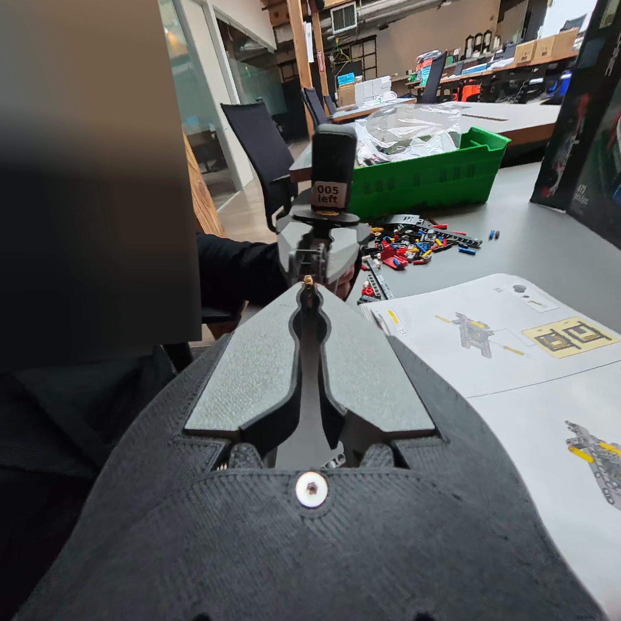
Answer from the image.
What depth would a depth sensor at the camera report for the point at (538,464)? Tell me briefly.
The depth is 16.8 cm.

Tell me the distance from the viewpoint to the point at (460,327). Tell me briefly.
27.8 cm from the camera.

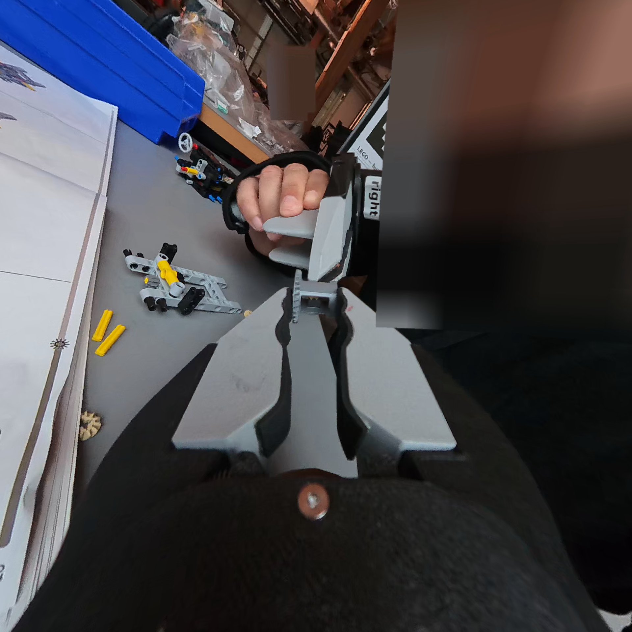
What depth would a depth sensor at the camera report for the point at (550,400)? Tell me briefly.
The depth is 20.5 cm.

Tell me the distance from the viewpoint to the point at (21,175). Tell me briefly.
17.5 cm from the camera.

